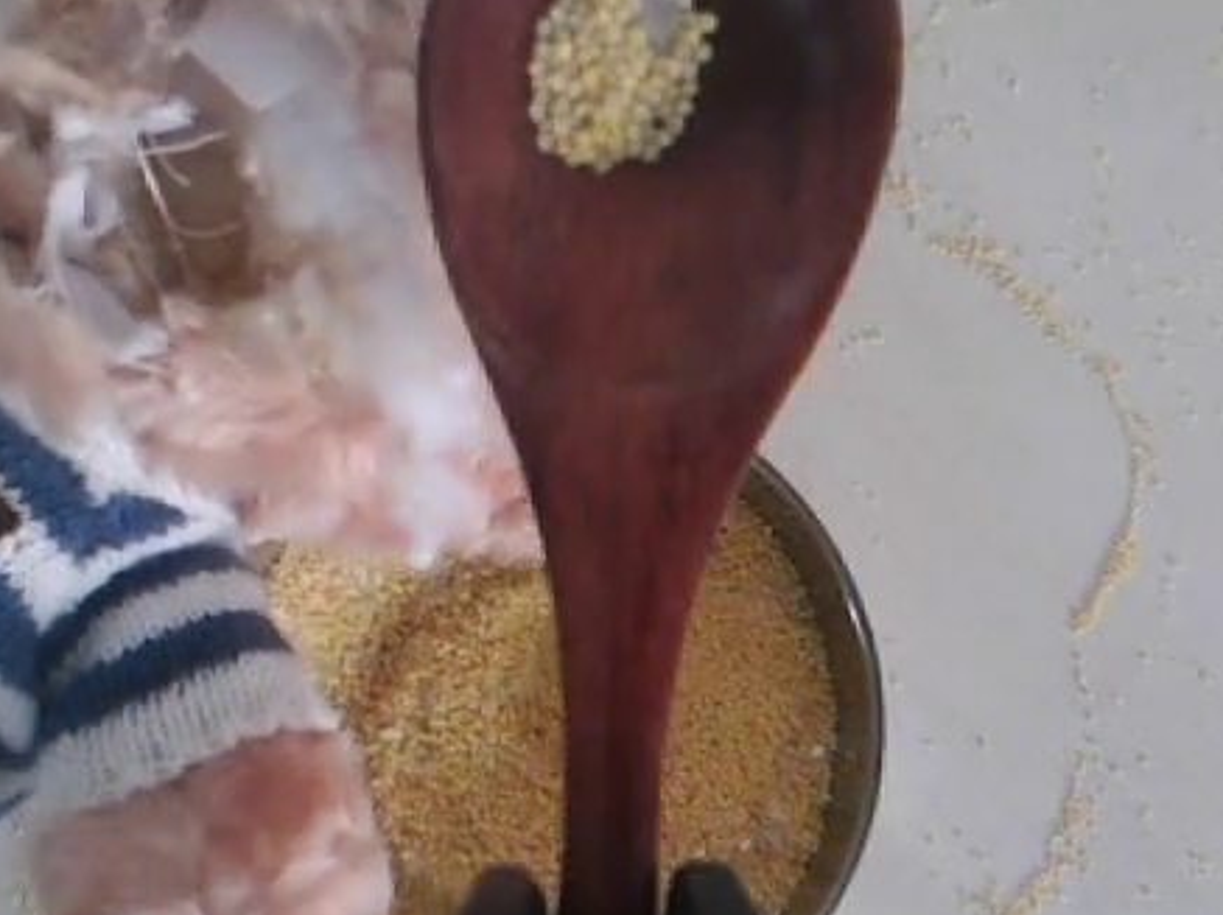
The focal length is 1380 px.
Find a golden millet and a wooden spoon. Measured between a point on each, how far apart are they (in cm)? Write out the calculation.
Golden millet: at (611, 71), depth ≈ 10.2 cm
Wooden spoon: at (650, 303), depth ≈ 10.4 cm
Offset across the image ≈ 1.7 cm
Depth offset = 10.4 - 10.2 = 0.2 cm
Straight-line distance = √(offset across the image² + depth offset²) = √(1.7² + 0.2²) = 1.7 cm
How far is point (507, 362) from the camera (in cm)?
10.4
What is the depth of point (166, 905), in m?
0.18
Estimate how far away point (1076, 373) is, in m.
0.33
